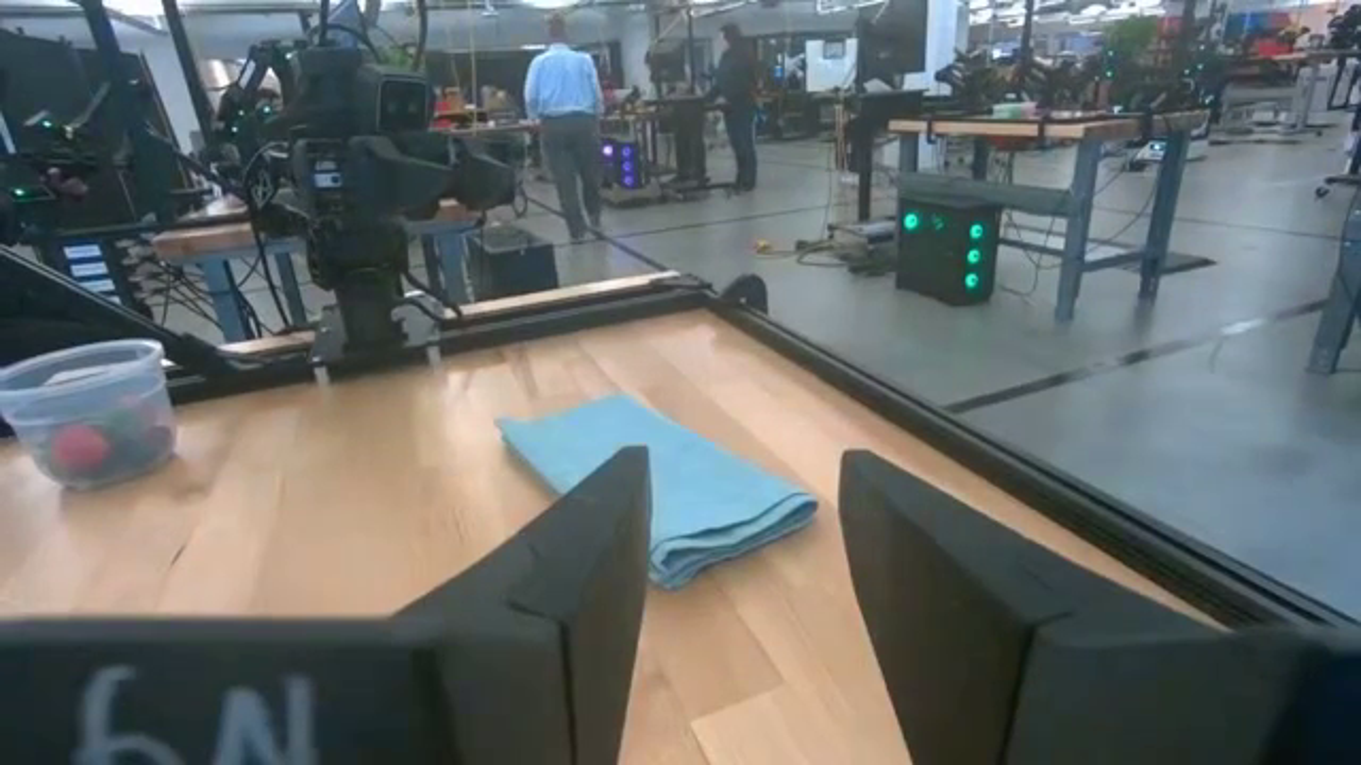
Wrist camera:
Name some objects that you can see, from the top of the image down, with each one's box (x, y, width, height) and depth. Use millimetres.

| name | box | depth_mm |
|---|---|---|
| black monitor | [646, 38, 43, 47] | 5043 |
| wooden workbench | [889, 110, 319, 30] | 2748 |
| black computer tower | [600, 138, 49, 51] | 5481 |
| black computer tower | [895, 198, 104, 108] | 3231 |
| wooden workbench | [151, 200, 325, 64] | 1688 |
| black computer tower | [466, 225, 93, 75] | 2500 |
| wooden workbench | [0, 310, 1189, 455] | 470 |
| clear plastic container | [0, 340, 174, 149] | 487 |
| folded blue cloth | [498, 395, 319, 194] | 399 |
| red ball | [51, 425, 60, 49] | 491 |

